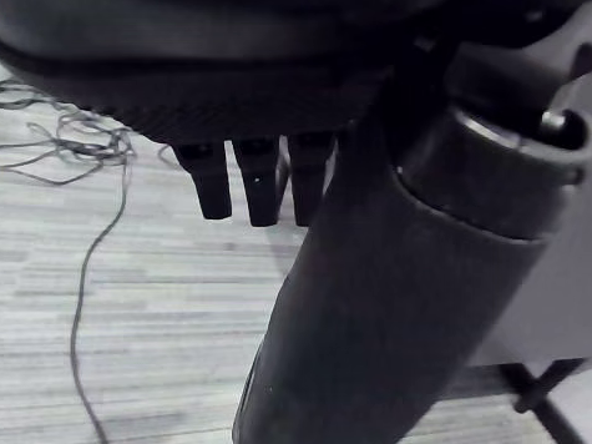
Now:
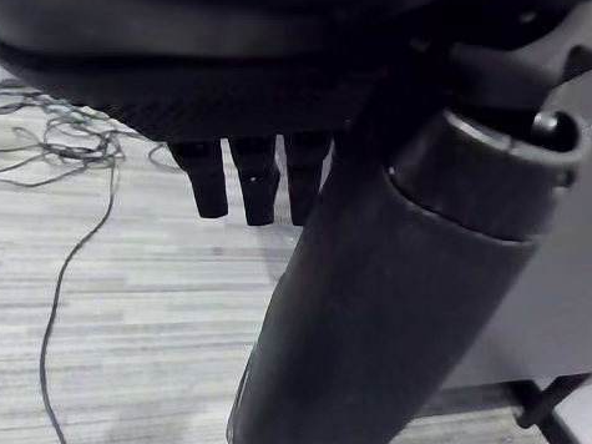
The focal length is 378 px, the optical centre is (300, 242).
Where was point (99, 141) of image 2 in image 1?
[109, 138]
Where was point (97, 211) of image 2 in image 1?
[113, 206]
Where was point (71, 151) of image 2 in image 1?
[84, 147]
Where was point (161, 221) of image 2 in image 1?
[175, 216]
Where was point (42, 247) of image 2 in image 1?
[64, 239]
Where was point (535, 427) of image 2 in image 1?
[530, 412]
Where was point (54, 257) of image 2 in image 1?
[76, 249]
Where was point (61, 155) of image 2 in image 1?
[75, 151]
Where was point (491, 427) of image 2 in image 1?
[490, 411]
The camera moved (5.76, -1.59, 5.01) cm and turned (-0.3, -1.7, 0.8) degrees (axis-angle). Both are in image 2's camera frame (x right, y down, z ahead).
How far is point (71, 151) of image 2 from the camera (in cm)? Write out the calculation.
Same point in image 1: (84, 147)
Lens distortion: small
Corrected for the turn = (84, 147) rotated by (0.3, 1.7, -0.8) degrees = (97, 149)
Shift in x = 97 − 71 = 26 px
Pixels from centre = 97 − 300 = -203 px
Depth = (focal length × move right − pixels from centre × move ahead) / shift = (378 × 5.76 − (-203) × 5.01) / 26 = (2177.28 − (-1017.03)) / 26 = 3194.31 / 26 = 122.9 cm
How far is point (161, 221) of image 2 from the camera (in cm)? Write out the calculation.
Same point in image 1: (175, 216)
Lens distortion: small
Corrected for the turn = (175, 216) rotated by (0.3, 1.7, -0.8) degrees = (187, 216)
Shift in x = 187 − 161 = 26 px
Pixels from centre = 187 − 300 = -113 px
Depth = (focal length × move right − pixels from centre × move ahead) / shift = (378 × 5.76 − (-113) × 5.01) / 26 = (2177.28 − (-566.13)) / 26 = 2743.41 / 26 = 105.5 cm
